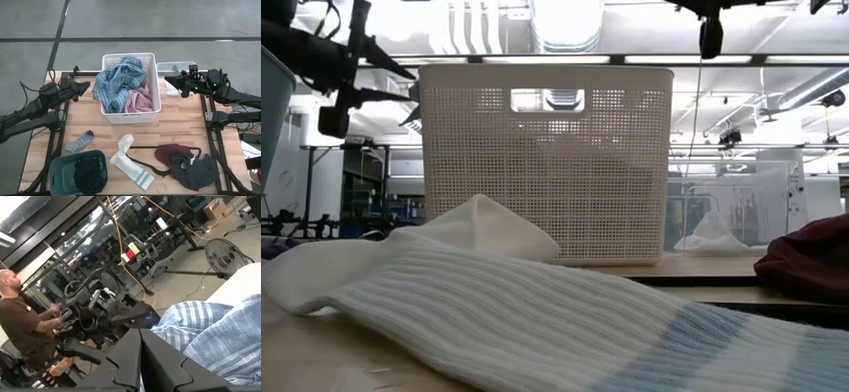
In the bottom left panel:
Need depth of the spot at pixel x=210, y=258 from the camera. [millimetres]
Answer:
2462 mm.
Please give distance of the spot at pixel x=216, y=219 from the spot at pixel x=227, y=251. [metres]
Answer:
2.412 m.
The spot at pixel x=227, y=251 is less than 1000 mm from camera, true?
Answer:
No.
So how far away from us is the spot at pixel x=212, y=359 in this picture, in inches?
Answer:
15.3 in.
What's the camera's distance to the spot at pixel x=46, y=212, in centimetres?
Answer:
453.2 cm.
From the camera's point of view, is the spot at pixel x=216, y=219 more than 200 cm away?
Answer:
Yes.
